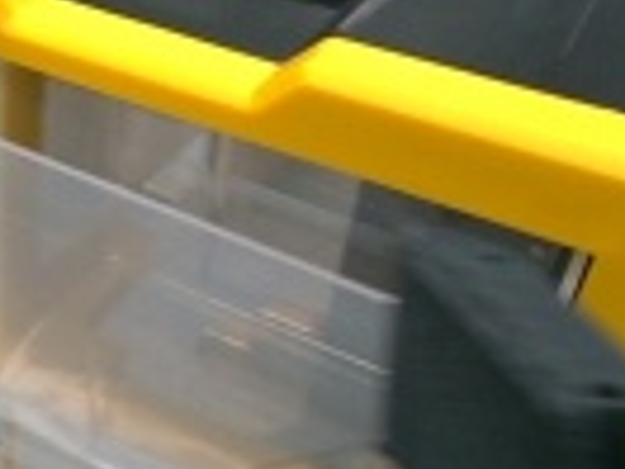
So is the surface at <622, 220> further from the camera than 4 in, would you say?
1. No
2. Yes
2
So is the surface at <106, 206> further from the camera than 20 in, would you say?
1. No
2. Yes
1
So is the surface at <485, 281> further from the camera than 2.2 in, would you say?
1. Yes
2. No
1
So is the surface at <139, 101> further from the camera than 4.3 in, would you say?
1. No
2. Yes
2
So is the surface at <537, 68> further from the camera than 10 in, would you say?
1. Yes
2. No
2
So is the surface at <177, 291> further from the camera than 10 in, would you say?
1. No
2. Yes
1
